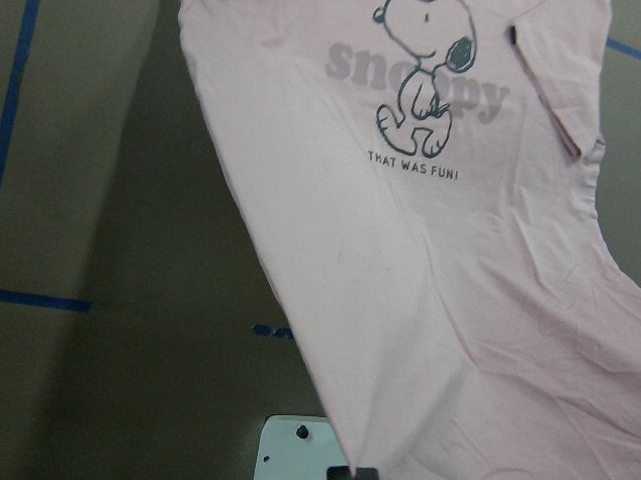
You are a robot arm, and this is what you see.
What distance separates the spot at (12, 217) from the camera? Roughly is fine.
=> 39 cm.
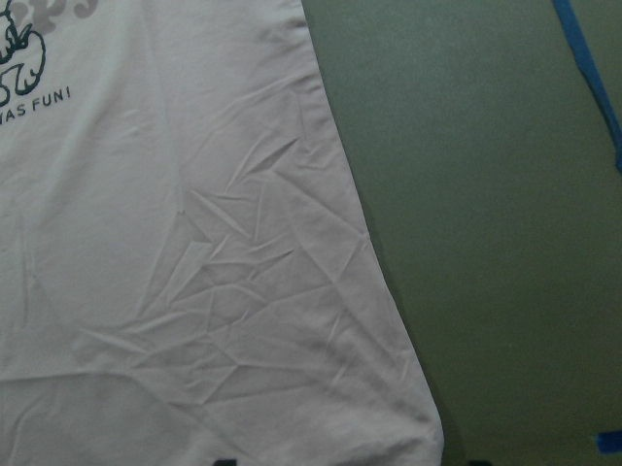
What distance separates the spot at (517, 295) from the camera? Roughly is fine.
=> 25 cm.
